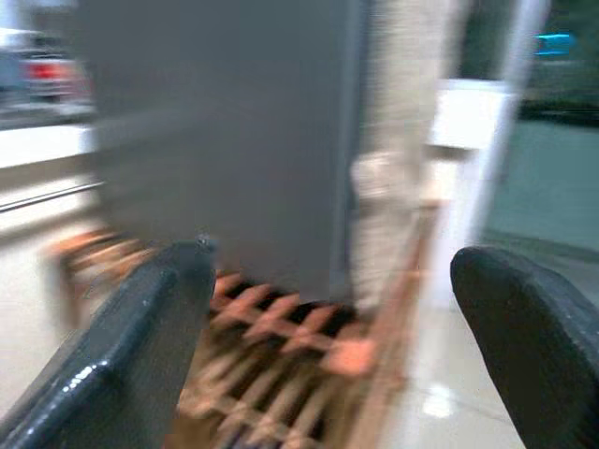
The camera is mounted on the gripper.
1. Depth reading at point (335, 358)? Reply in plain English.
It's roughly 0.405 m from the lens.
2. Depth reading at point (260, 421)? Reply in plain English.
It's roughly 0.519 m from the lens.
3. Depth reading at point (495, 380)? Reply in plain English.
It's roughly 0.080 m from the lens.
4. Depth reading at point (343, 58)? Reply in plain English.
It's roughly 0.364 m from the lens.
